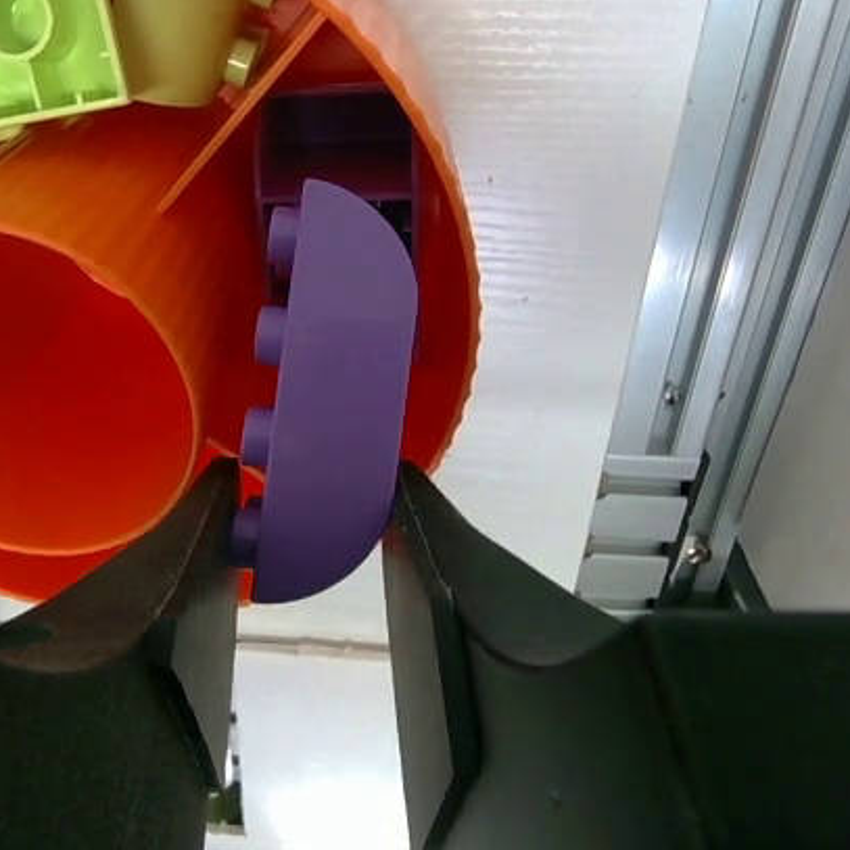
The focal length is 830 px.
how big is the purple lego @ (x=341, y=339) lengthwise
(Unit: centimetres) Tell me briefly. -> 6.1cm end to end.
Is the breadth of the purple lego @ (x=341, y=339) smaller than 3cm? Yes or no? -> Yes.
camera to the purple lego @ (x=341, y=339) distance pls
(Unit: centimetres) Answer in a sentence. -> It's about 11.9cm away.
